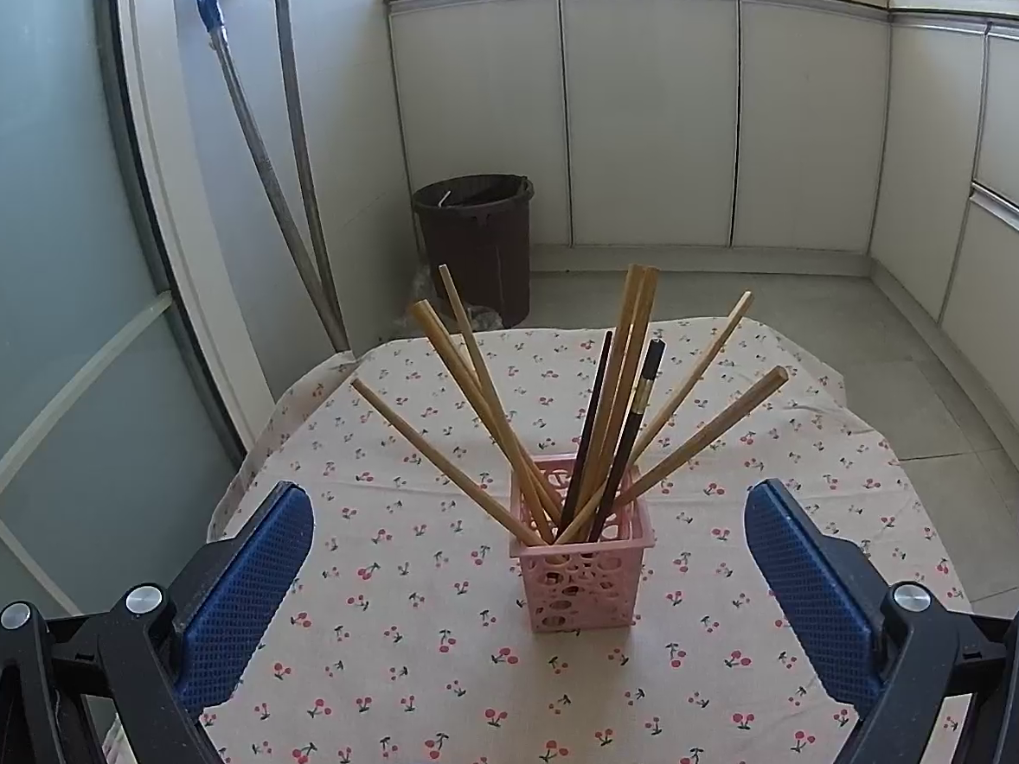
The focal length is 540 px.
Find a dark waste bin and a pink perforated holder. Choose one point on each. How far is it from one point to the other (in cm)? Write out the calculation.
Dark waste bin: pixel (471, 218), depth ≈ 100.9 cm
Pink perforated holder: pixel (577, 584), depth ≈ 28.4 cm
Gap in the image plane ≈ 40.2 cm
Depth gap = 100.9 − 28.4 = 72.5 cm
Total distance = √(gap in the image plane² + depth gap²) = √(40.2² + 72.5²) = 82.9 cm
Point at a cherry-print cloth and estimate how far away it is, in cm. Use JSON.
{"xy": [644, 760], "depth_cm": 23.3}
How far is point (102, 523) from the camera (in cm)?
28.6
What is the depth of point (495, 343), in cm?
62.2
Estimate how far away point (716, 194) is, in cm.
120.5
